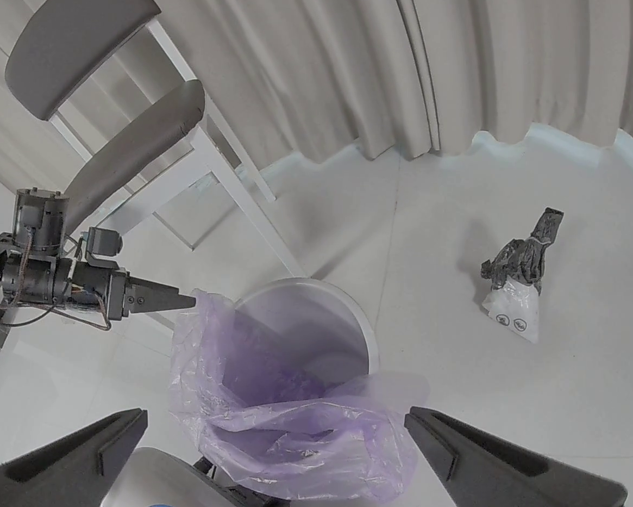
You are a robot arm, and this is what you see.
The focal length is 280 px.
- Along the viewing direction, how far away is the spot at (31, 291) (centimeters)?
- 18.6 cm
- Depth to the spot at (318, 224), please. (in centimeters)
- 75.8 cm
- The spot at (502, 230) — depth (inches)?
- 21.7 in
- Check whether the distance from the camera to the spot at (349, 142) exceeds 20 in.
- Yes
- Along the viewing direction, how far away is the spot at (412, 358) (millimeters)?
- 473 mm
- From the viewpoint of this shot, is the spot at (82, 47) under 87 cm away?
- Yes
